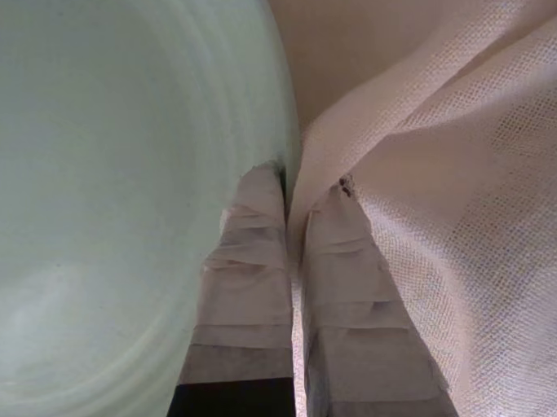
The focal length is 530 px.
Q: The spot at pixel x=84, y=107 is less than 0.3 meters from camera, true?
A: Yep
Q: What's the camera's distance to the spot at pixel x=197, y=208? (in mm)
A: Maybe 145 millimeters.
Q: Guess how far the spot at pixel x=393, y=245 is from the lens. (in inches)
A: I'd estimate 5.3 inches.
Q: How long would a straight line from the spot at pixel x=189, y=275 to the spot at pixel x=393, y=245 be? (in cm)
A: Around 5.7 centimeters, point to point.
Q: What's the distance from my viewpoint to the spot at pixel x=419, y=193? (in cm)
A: I'd estimate 13.2 centimeters.
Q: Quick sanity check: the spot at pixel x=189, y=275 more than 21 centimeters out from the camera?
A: Nope
